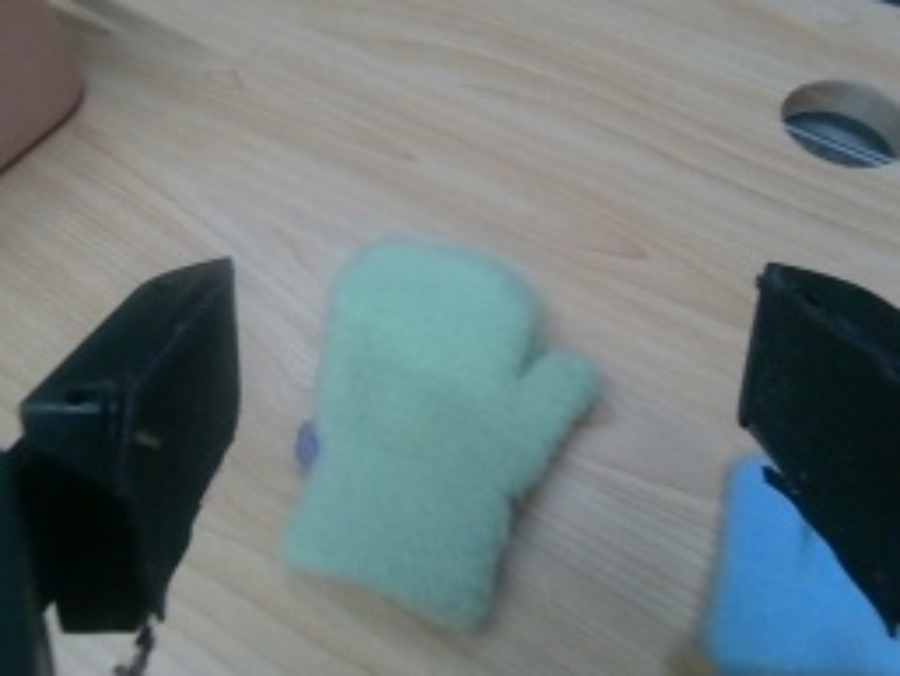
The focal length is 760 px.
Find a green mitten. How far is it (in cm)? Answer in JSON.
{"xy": [450, 401], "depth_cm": 22.4}
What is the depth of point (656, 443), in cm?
23.4
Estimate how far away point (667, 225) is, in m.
0.28
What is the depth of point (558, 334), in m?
0.26
